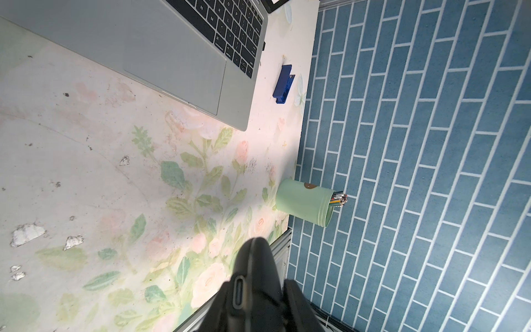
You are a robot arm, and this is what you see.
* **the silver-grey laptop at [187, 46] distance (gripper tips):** 27.6cm
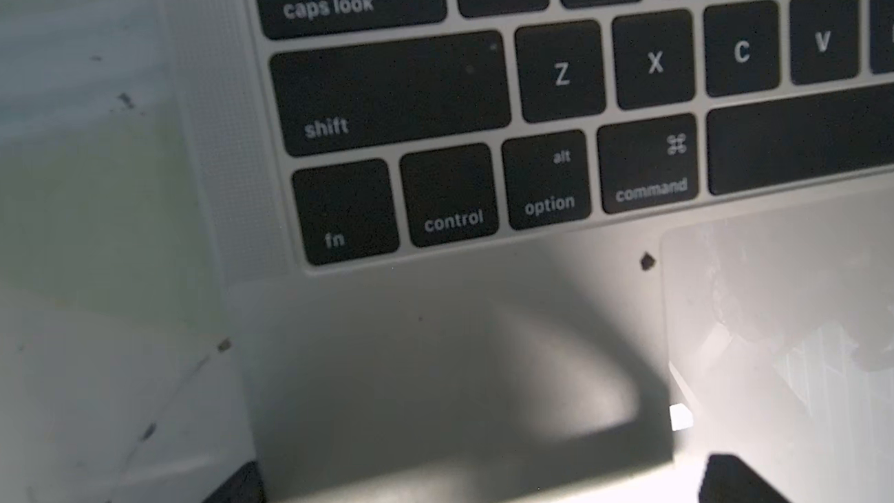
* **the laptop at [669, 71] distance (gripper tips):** 8.3cm
